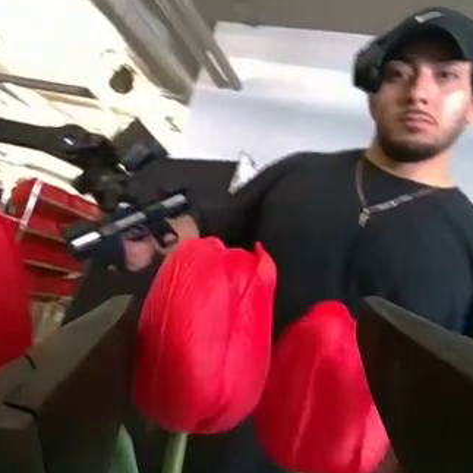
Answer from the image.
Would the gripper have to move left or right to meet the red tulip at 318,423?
Right!
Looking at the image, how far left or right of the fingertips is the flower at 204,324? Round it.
Maybe 1 cm to the left.
